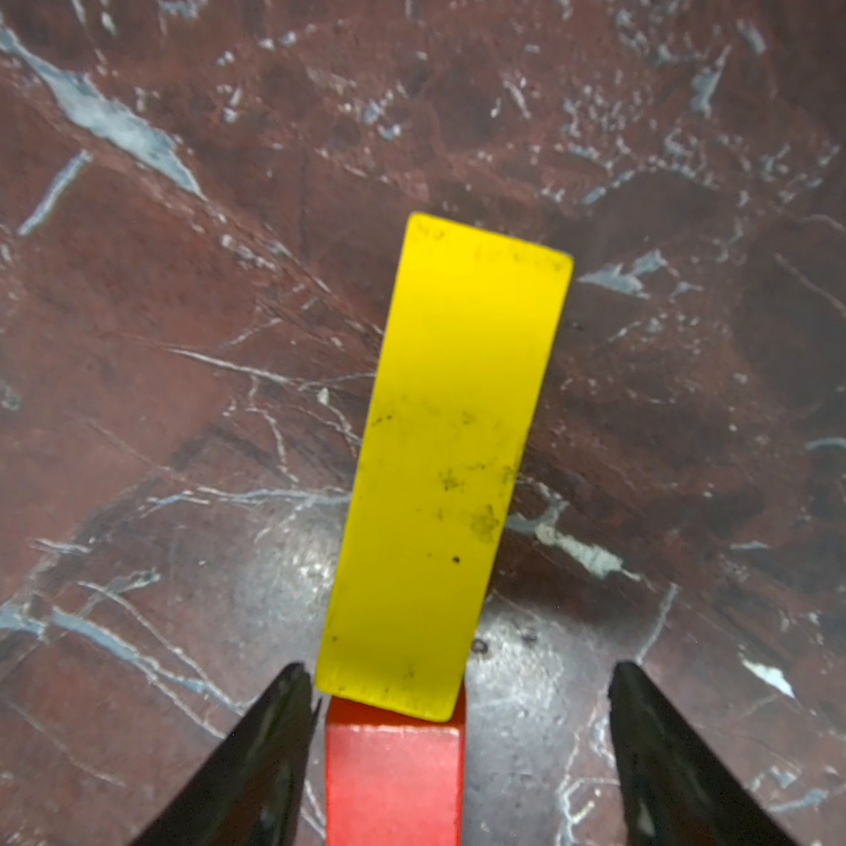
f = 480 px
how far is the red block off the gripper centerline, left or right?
0.014 m to the left, more or less.
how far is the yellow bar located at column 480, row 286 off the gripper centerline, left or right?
0.003 m to the right, more or less.
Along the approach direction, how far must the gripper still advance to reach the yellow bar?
0.022 m forward.
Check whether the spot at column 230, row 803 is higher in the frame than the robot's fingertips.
No.
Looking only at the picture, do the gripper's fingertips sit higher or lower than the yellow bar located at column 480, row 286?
In the picture, the gripper's fingertips appear lower than the yellow bar located at column 480, row 286.
